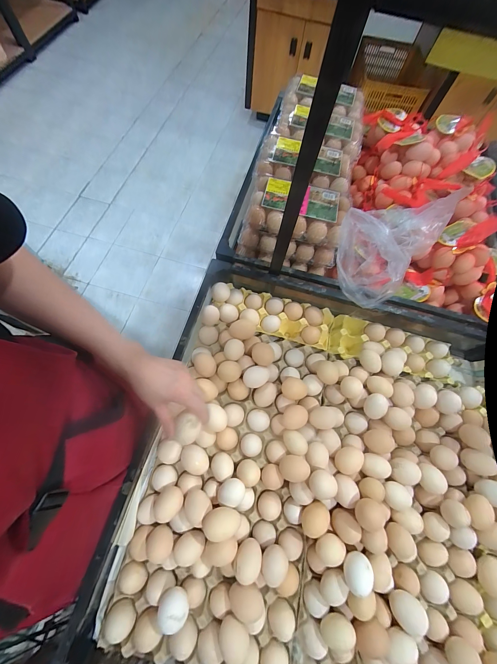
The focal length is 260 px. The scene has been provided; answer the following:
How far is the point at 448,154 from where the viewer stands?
670 millimetres

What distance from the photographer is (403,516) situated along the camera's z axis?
1.486ft

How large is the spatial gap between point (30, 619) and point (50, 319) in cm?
37.5

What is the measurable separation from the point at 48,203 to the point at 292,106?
166.1cm

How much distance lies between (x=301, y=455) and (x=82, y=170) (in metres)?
2.123

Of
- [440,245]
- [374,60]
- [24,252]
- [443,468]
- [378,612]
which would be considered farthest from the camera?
[374,60]

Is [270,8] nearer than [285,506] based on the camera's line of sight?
No

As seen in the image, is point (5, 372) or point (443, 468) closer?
point (5, 372)

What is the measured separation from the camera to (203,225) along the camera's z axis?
5.242ft

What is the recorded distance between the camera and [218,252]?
0.593 metres

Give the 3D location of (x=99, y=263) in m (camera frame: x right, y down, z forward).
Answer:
(-0.871, -0.398, 1.516)

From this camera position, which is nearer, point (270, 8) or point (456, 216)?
point (456, 216)

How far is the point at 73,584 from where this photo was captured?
35.2cm

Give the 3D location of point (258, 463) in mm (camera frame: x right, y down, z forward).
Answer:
(20, 247, 487)

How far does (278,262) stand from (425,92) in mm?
1768

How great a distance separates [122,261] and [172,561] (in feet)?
4.947

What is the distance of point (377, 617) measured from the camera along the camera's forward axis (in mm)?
400

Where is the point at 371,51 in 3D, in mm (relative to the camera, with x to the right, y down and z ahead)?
(758, -1728, 1600)

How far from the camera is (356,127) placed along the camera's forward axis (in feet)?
2.138

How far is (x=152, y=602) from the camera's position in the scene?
406mm

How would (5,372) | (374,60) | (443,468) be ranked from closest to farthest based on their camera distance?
(5,372), (443,468), (374,60)

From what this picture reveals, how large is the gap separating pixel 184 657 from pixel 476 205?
1.010 m

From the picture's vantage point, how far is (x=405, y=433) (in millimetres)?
514
